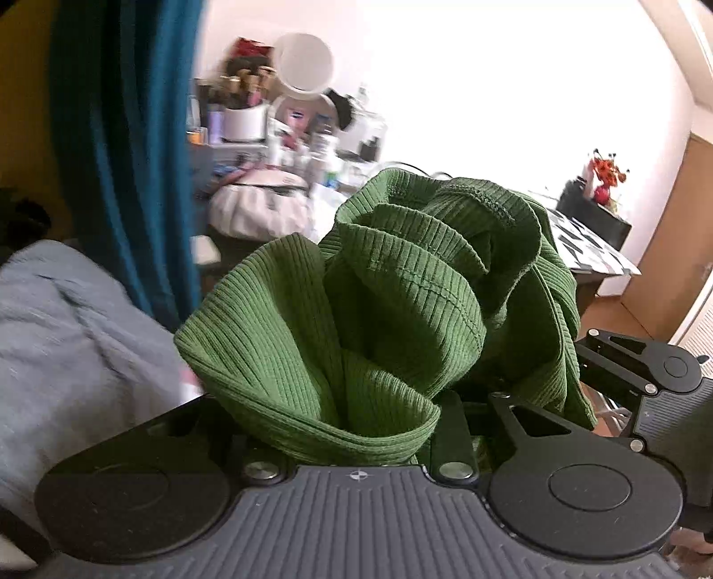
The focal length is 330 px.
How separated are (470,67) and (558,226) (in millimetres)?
783

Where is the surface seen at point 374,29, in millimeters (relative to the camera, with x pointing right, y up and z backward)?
(56, 867, -819)

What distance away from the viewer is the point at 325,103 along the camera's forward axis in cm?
52.3

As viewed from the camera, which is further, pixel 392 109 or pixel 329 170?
pixel 392 109

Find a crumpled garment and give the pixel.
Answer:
[392,312]

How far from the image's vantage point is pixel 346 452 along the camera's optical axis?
0.063 metres

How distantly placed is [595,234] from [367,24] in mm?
1455

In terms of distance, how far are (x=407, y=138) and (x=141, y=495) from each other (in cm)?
124.7

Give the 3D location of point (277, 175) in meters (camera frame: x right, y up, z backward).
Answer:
(-0.115, 0.177, -0.451)

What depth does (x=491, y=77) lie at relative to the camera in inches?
40.14

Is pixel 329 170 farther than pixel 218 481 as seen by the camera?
Yes

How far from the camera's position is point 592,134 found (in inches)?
51.47

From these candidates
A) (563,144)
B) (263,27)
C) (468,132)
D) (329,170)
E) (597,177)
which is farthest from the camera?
(597,177)

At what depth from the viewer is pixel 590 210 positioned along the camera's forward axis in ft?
4.863

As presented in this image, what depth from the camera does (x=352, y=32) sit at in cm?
81.0

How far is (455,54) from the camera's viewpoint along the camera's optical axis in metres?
0.934

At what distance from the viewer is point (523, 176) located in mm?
1346

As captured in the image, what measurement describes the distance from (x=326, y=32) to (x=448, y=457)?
3.696 ft
